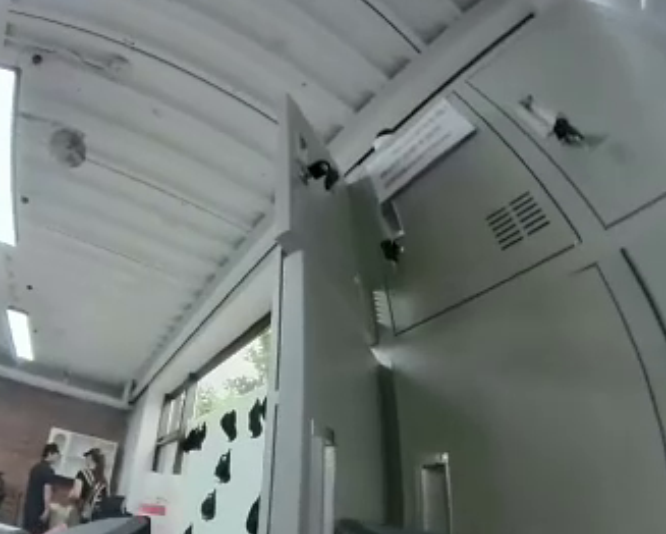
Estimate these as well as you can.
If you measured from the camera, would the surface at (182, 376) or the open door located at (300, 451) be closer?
open door located at (300, 451)
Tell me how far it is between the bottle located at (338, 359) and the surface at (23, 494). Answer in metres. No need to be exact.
Not visible
